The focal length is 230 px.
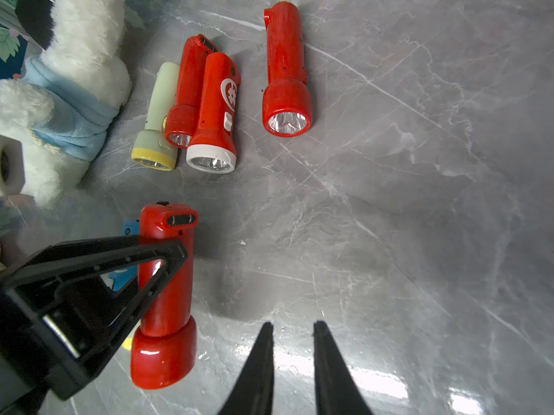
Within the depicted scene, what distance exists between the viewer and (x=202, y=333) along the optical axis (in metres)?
0.248

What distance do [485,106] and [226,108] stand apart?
0.224 m

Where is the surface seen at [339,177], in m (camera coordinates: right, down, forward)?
(0.057, -0.026, 0.207)

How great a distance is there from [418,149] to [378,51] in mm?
96

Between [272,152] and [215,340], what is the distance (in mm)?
187

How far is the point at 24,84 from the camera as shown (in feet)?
0.806

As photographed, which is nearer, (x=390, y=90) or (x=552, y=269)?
(x=552, y=269)

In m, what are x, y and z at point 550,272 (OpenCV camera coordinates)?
(0.172, 0.038, 0.139)

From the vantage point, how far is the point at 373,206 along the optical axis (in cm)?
19.1

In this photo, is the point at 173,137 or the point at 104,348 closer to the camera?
the point at 104,348

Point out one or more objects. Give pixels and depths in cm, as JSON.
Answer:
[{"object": "flashlight", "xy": [167, 305], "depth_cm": 17.0}]

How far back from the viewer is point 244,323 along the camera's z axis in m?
0.228

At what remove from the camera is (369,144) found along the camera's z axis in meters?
0.199

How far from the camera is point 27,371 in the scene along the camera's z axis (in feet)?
0.389

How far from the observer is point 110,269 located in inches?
5.78

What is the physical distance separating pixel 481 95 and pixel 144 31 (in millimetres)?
468

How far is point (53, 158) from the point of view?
12.46 inches

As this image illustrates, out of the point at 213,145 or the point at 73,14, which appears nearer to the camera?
the point at 213,145
